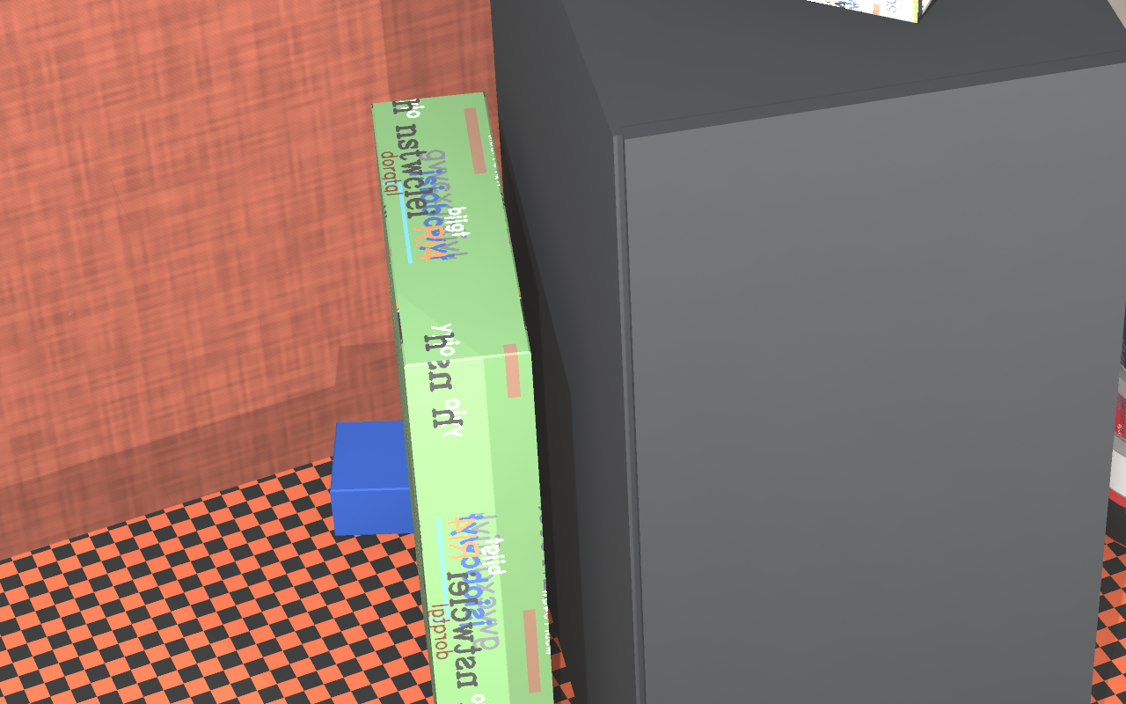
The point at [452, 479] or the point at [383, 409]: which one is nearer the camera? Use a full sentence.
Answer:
The point at [452, 479] and the point at [383, 409] differ in depth, and the closer of them is the point at [452, 479].
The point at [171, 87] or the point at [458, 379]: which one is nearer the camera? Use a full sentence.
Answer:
The point at [171, 87] and the point at [458, 379] differ in depth, and the closer of them is the point at [458, 379].
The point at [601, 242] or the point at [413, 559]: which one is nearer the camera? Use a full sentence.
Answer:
The point at [601, 242] and the point at [413, 559] differ in depth, and the closer of them is the point at [601, 242].
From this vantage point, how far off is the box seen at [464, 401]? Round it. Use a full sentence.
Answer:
The box seen at [464, 401] has a depth from the camera of 132cm.
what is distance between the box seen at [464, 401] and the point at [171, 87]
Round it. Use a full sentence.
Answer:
The distance from the box seen at [464, 401] to the point at [171, 87] is 57cm.
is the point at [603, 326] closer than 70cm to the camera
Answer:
No.
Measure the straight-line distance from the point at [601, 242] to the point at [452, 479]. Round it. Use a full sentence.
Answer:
The 3D distance between the point at [601, 242] and the point at [452, 479] comes to 17cm.
